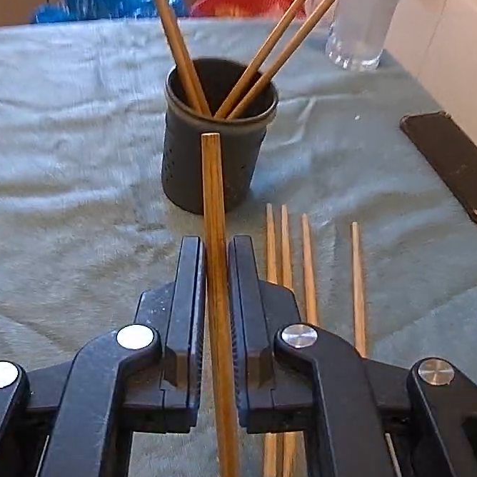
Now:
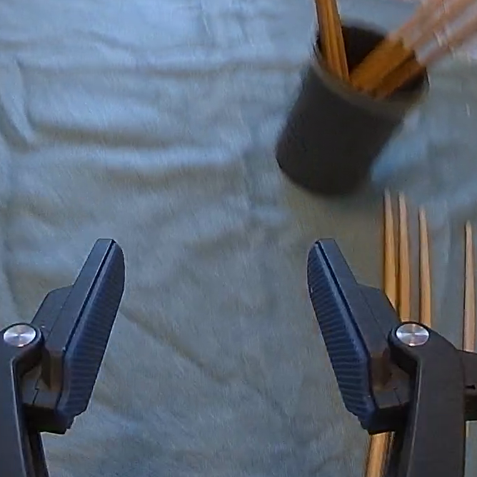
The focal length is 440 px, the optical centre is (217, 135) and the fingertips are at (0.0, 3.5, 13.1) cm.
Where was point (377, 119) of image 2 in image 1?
[236, 141]
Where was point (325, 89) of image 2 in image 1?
[184, 122]
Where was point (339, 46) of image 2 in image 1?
[194, 81]
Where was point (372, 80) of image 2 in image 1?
[228, 106]
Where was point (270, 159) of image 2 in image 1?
[157, 189]
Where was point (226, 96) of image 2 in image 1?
[118, 139]
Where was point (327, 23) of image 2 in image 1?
[177, 65]
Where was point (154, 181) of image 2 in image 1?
[56, 219]
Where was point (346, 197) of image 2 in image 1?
[228, 213]
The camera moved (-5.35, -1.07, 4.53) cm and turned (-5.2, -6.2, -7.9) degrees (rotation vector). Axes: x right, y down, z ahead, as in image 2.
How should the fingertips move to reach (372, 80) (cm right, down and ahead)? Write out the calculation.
Same point in image 1: (228, 106)
Lens distortion: too large to triangulate
Depth: about 28.1 cm
Right of the camera: about 10.4 cm
Down from the camera: about -3.7 cm
Offset = (right, down, depth) - fingertips = (10.4, -3.7, 28.1) - (0.0, 3.5, 13.1) = (10.4, -7.2, 15.0) cm
Between the fingers? no
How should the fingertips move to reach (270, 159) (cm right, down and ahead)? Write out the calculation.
Same point in image 1: (157, 189)
Lens distortion: small
Corrected for the turn = (157, 189) rotated by (5.2, 6.2, 7.9) degrees = (201, 143)
Parallax in x = 201 - 270 = -69 px
Pixels from centre = 201 - 217 = -16 px
Depth = (focal length * move right - pixels from centre * move ahead) / parallax = (440 * (-5.35) - (-16) * 4.53) / (-69) = (-2354 - (-72.48)) / (-69) = -2281.52 / (-69) = 33.1 cm
Right of the camera = (x - centre x) * depth / focal length = (270 - 217) * 33.1 / 440 = 4.0 cm
Down from the camera = (y - centre y) * depth / focal length = (159 - 135) * 33.1 / 440 = 1.8 cm
Offset = (right, down, depth) - fingertips = (4.0, 1.8, 33.1) - (0.0, 3.5, 13.1) = (4.0, -1.7, 20.0) cm
Between the fingers? no
